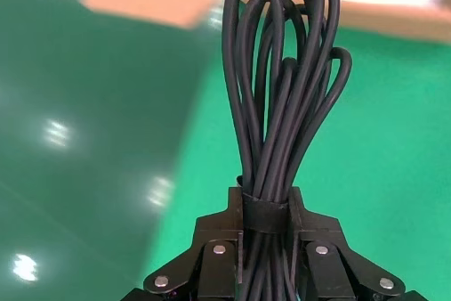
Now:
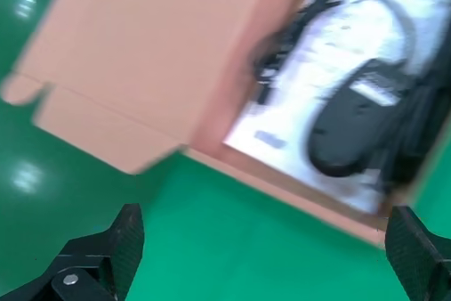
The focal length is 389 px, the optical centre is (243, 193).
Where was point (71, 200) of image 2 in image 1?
[129, 83]
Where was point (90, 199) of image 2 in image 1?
[146, 76]
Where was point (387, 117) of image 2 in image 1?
out of view
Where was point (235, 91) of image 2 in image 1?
out of view
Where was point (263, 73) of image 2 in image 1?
out of view
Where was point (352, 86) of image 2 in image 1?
out of view
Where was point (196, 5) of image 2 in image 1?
out of view
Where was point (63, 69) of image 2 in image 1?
out of view
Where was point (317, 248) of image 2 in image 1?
[381, 57]
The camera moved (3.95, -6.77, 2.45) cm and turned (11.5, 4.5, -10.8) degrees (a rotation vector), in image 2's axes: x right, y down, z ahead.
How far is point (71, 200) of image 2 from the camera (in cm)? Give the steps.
Match in image 1: (129, 83)
Lens distortion: small
Without the rotation = (129, 83) rotated by (-11.5, -4.5, 10.8) degrees = (116, 140)
Parallax in y = 140 - 200 = -60 px
Pixels from centre = 140 - 193 = -53 px
Depth = (focal length * move down - pixels from centre * move ahead) / parallax = (389 * (-6.77) - (-53) * 2.45) / (-60) = (-2633.53 - (-129.85)) / (-60) = -2503.68 / (-60) = 41.7 cm
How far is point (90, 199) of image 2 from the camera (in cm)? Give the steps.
Match in image 1: (146, 76)
Lens distortion: small
Without the rotation = (146, 76) rotated by (-11.5, -4.5, 10.8) degrees = (134, 137)
Parallax in y = 137 - 199 = -62 px
Pixels from centre = 137 - 193 = -56 px
Depth = (focal length * move down - pixels from centre * move ahead) / parallax = (389 * (-6.77) - (-56) * 2.45) / (-62) = (-2633.53 - (-137.2)) / (-62) = -2496.33 / (-62) = 40.3 cm
